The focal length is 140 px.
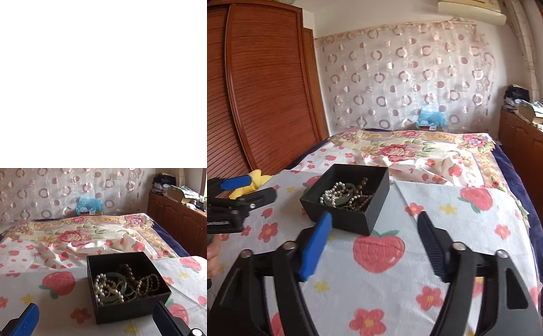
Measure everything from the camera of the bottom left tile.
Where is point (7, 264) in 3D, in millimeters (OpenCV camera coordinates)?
(-544, 61, 661)

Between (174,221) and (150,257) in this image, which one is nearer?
(150,257)

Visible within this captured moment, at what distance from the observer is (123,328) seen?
0.210 meters

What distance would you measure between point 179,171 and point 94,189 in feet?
4.336

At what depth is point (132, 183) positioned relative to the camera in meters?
1.937

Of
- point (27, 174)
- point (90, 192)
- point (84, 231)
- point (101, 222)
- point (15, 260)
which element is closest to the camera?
point (15, 260)

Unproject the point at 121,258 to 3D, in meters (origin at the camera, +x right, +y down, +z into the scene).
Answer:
(0.039, 0.013, 0.302)

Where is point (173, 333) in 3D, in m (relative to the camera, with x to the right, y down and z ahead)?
(0.045, 0.049, 0.069)

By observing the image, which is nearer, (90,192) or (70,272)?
(70,272)

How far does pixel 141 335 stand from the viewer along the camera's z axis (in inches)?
7.81

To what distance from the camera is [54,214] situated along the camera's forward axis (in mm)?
1941

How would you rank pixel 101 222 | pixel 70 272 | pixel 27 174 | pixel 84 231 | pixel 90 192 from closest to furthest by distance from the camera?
pixel 70 272 → pixel 84 231 → pixel 101 222 → pixel 27 174 → pixel 90 192

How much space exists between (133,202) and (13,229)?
1.707 meters

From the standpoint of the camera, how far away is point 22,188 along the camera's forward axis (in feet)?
5.235

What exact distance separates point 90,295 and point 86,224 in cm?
106.4

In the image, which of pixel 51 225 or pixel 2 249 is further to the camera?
pixel 51 225

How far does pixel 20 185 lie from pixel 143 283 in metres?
2.052

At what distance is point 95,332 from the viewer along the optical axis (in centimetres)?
20.3

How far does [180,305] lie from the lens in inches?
9.87

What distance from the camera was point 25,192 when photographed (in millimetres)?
1638

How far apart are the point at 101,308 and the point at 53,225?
1204 mm

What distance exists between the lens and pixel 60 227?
123.0 centimetres

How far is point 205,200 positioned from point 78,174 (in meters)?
1.739
